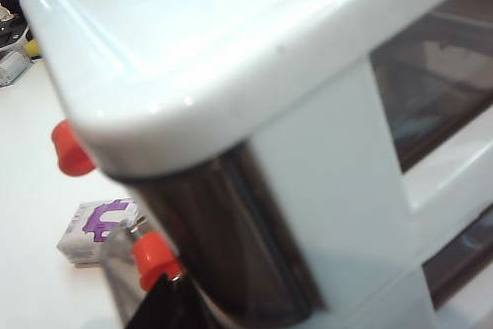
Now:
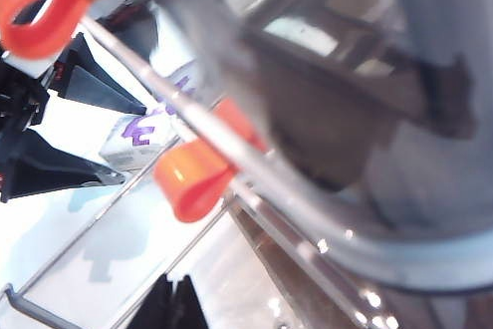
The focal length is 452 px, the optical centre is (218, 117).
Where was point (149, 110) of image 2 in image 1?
[113, 204]
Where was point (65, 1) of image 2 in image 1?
moved
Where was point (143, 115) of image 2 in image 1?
[106, 206]
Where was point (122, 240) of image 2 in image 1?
out of view
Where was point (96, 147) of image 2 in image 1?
[53, 235]
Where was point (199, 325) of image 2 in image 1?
on the gripper
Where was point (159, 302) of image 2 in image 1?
on the gripper
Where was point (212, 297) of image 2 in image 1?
out of view
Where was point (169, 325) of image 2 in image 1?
on the gripper
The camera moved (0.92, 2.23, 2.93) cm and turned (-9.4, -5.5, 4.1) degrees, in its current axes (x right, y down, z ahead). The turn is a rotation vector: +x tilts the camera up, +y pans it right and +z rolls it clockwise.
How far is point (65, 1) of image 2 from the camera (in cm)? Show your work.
In image 1: it moved, so can't triangulate
Estimated depth ≈ 7.0 cm
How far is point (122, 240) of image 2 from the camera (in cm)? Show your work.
In image 1: out of view, so can't triangulate
Estimated depth ≈ 35.3 cm
